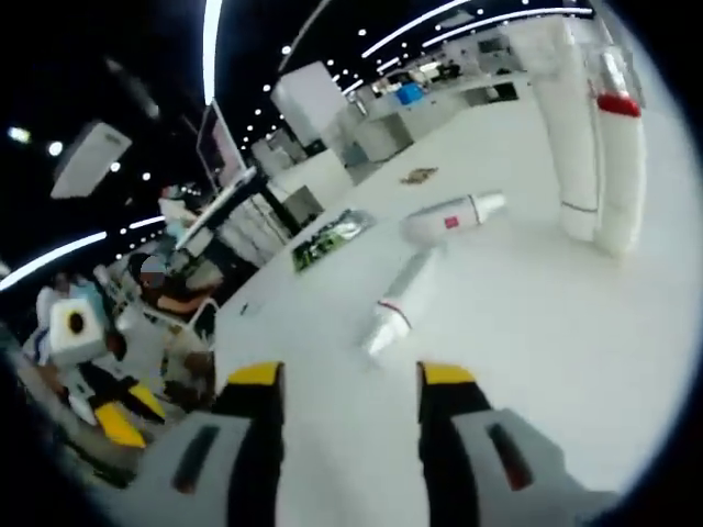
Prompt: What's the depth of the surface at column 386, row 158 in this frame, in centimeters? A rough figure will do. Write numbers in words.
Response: Three hundred thirty-five centimetres.

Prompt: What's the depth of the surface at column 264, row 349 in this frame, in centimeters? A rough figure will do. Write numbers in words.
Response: Twenty-six centimetres.

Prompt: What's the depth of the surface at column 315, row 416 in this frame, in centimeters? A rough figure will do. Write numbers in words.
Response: Fifteen centimetres.

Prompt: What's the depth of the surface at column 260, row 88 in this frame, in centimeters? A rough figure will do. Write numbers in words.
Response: Three hundred forty-seven centimetres.

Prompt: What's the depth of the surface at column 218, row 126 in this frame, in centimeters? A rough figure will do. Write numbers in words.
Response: Forty-three centimetres.

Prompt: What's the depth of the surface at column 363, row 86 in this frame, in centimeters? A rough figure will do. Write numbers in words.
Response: Four hundred twenty-two centimetres.

